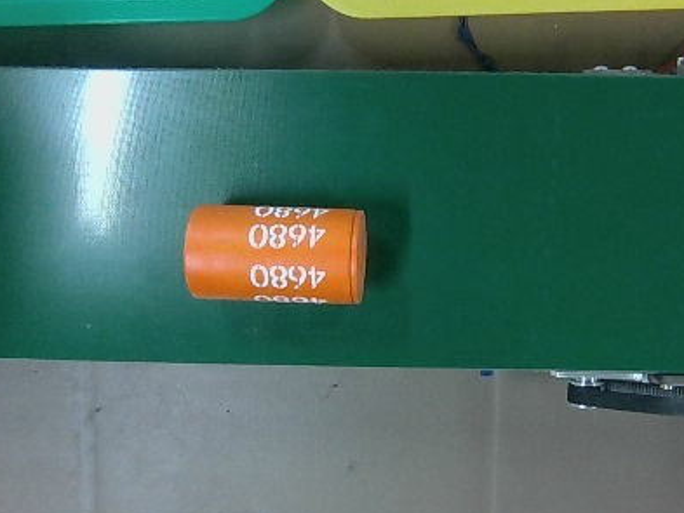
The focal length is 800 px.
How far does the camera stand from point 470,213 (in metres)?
0.399

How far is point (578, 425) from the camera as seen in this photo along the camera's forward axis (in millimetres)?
473

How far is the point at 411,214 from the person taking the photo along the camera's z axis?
1.322 ft

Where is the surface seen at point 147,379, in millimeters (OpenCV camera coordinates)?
(-117, 75, 504)

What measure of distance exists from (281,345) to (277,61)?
16.8cm

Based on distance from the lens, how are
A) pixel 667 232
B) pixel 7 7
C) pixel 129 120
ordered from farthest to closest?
pixel 7 7
pixel 129 120
pixel 667 232

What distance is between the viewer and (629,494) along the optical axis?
1.553 feet

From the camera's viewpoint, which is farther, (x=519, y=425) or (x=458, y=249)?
(x=519, y=425)

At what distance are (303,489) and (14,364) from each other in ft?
0.627

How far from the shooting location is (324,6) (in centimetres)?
46.7

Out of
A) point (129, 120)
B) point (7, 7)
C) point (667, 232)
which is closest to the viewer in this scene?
point (667, 232)

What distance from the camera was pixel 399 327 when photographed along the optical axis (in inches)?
16.12

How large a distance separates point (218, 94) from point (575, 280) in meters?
0.200

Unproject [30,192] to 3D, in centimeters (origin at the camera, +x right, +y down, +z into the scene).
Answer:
(-15.6, -3.2, 42.6)

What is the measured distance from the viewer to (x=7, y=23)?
18.21 inches

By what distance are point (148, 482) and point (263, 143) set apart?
23.5 cm

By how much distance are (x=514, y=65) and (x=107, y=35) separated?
0.235 metres

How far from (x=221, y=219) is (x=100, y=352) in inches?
4.05

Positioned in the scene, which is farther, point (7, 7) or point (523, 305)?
point (7, 7)

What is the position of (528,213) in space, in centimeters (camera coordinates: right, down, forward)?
(9.3, -2.2, 39.4)

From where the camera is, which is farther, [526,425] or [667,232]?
[526,425]

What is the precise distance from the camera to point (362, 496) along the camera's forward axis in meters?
0.495

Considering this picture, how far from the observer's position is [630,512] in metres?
0.474
